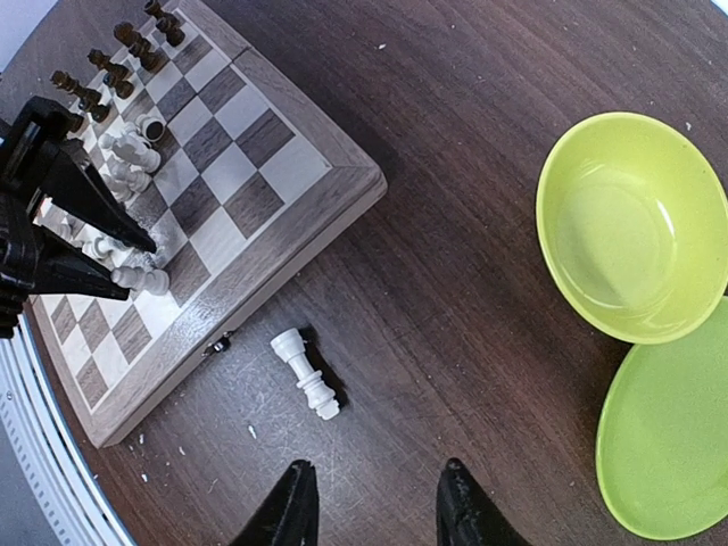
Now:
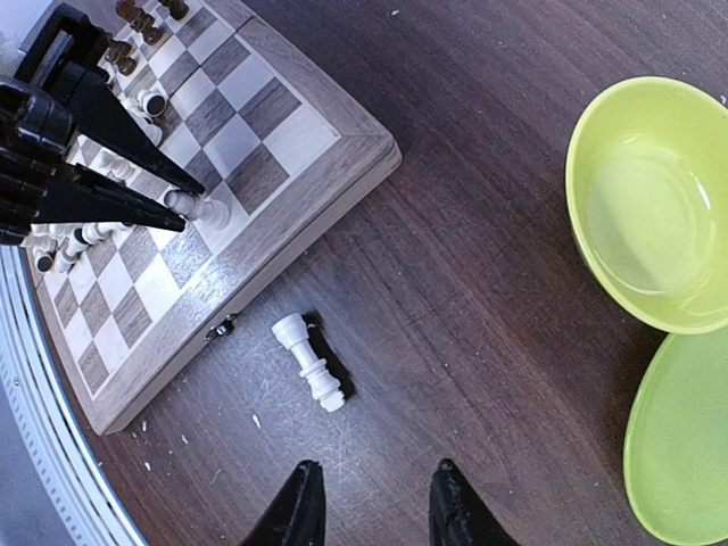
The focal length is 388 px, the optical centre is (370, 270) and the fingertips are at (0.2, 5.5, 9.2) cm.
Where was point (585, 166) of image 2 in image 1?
[555, 194]
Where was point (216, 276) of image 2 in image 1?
[215, 296]
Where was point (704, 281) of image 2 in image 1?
[667, 295]
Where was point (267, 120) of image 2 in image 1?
[263, 149]
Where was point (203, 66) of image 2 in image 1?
[199, 94]
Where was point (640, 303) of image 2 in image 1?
[606, 317]
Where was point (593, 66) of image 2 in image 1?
[565, 98]
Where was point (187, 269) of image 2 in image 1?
[186, 288]
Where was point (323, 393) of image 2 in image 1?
[320, 402]
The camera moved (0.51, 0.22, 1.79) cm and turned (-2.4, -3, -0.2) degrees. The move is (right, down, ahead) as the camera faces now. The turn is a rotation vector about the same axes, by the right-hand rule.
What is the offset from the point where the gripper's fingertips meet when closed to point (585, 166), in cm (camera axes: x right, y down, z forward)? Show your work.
Match in image 1: (555, 194)
Lens distortion: too large to triangulate
Depth by eye ≈ 15.2 cm
Right of the camera ≈ 9.7 cm
Down from the camera ≈ -4.7 cm
Offset = (right, down, depth) − fingertips = (9.7, -4.7, 15.2) − (0.2, 5.5, 9.2) = (9.5, -10.2, 6.0) cm
Between the fingers? no
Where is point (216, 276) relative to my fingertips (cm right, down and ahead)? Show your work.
Match in image 1: (215, 296)
Lens distortion: small
Corrected for the turn = (215, 296) rotated by (2.4, 3, 0.2) degrees = (238, 279)
Shift in x = 238 − 216 = 22 px
Pixels from centre = 238 − 370 = -132 px
Depth = (focal length × move right − pixels from centre × move ahead) ÷ shift = (388 × 0.51 − (-132) × 1.79) ÷ 22 = (197.88 − (-236.28)) ÷ 22 = 434.16 ÷ 22 = 19.7 cm
Right of the camera ≈ -8.2 cm
Down from the camera ≈ 0.4 cm
Offset = (right, down, depth) − fingertips = (-8.2, 0.4, 19.7) − (0.2, 5.5, 9.2) = (-8.4, -5.1, 10.5) cm
Between the fingers? no
